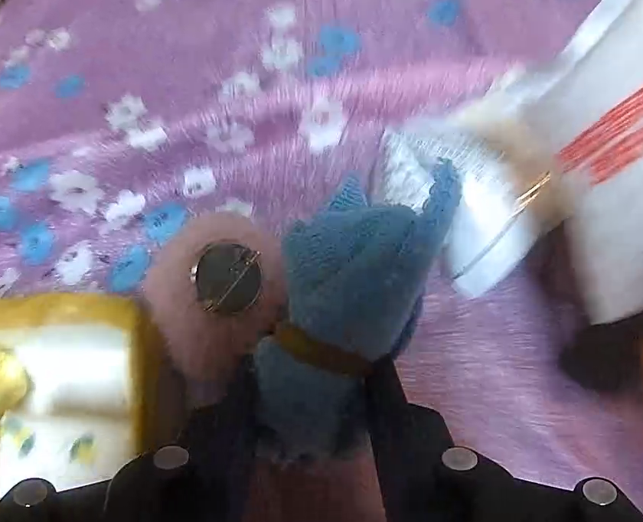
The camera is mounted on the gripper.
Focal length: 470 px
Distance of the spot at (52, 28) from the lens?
10.9 inches

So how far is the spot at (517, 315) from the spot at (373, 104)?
4.2 inches

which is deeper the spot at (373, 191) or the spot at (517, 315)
the spot at (373, 191)

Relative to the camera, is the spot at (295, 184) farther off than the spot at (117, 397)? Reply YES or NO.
YES

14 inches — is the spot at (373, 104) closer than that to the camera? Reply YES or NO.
YES

